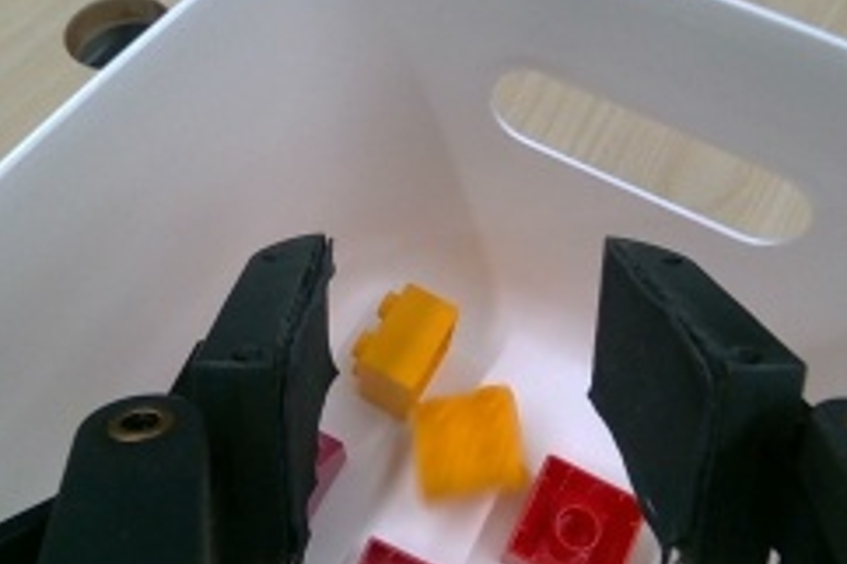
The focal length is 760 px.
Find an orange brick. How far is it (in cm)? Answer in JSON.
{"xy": [467, 439], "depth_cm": 23.2}
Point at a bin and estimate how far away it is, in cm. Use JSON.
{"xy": [187, 141], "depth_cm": 16.5}
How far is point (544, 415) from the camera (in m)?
0.257
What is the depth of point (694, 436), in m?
0.074
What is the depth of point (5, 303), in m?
0.138
